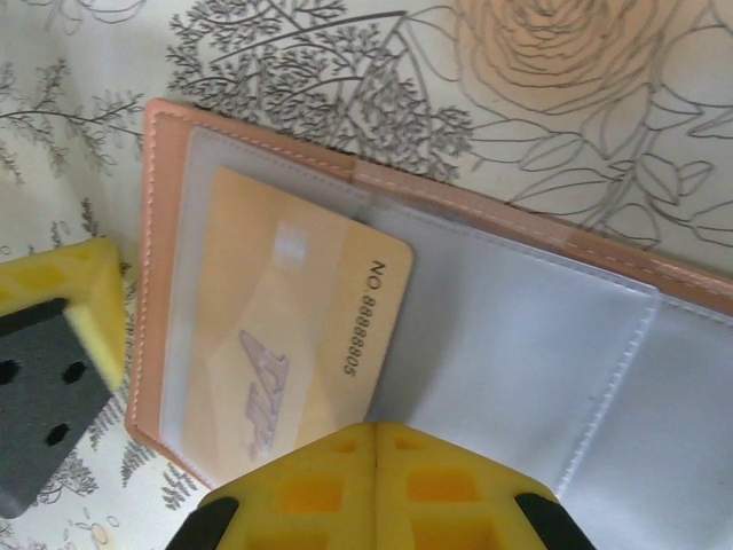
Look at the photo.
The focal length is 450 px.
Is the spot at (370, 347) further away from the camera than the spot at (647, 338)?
Yes

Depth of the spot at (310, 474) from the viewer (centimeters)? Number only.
7.0

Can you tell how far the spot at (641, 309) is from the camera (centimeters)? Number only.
7.7

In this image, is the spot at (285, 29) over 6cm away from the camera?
Yes

